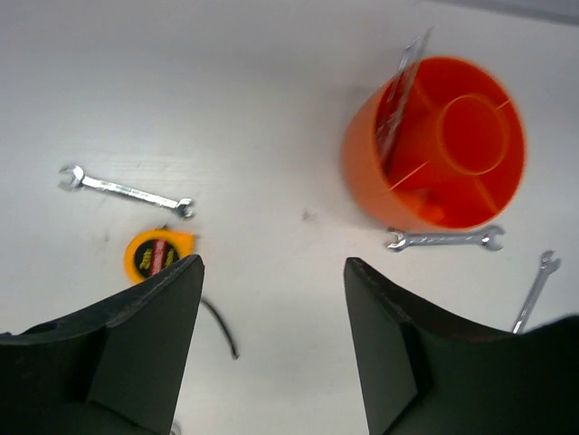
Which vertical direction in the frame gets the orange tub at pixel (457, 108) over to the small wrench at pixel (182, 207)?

down

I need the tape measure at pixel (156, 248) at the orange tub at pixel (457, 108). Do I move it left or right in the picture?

right

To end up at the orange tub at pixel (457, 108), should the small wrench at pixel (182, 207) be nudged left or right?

right

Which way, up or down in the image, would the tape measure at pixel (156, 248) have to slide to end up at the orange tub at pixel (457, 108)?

up

